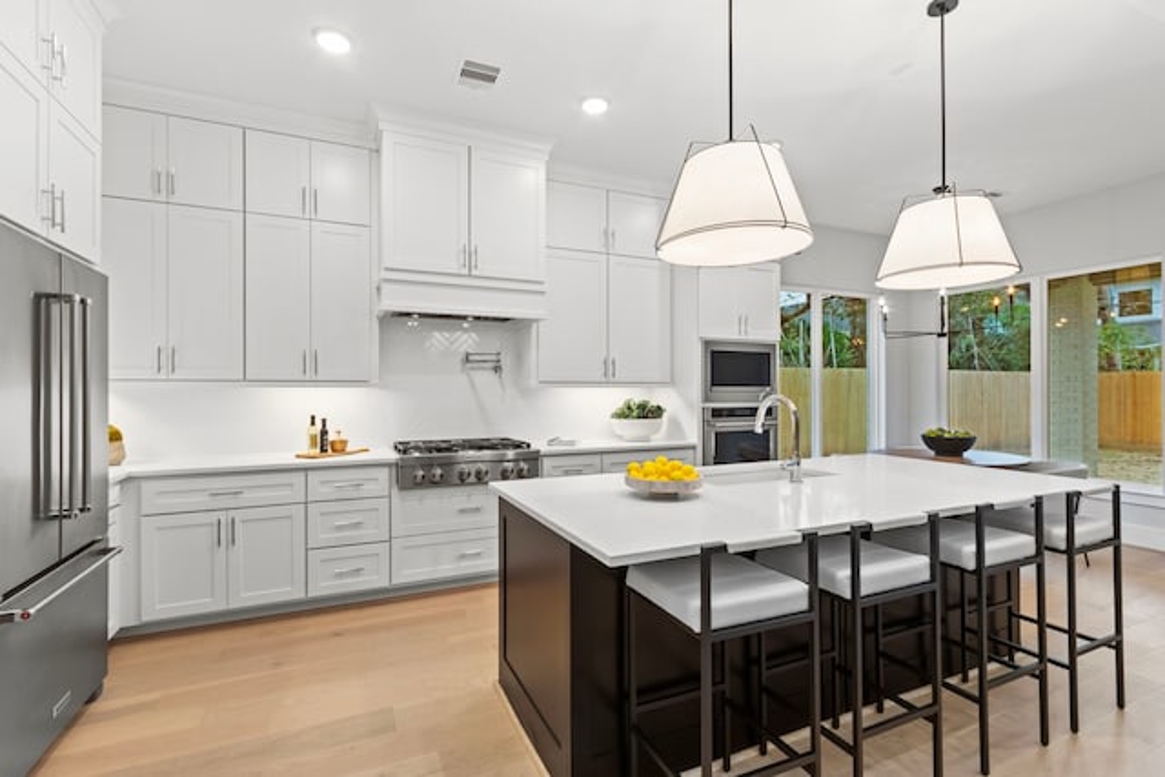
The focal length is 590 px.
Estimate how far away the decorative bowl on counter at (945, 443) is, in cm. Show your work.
Endpoints: (921, 440), (975, 440)
True size ≈ 37.0 cm
Size in pixels = 975 − 921 = 54 px
Distance = focal length × true size / size in pixels = 590 × 37.0 / 54 = 404.3 cm
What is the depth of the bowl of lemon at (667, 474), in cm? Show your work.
Endpoints: (624, 475), (701, 477)
True size ≈ 27.7 cm
Size in pixels = √((701 − 624)² + (477 − 475)²) = 77 px
Distance = focal length × true size / size in pixels = 590 × 27.7 / 77 = 212.2 cm
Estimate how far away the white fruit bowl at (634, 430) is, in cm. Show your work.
Endpoints: (610, 426), (662, 426)
True size ≈ 38.7 cm
Size in pixels = 662 − 610 = 52 px
Distance = focal length × true size / size in pixels = 590 × 38.7 / 52 = 439.1 cm
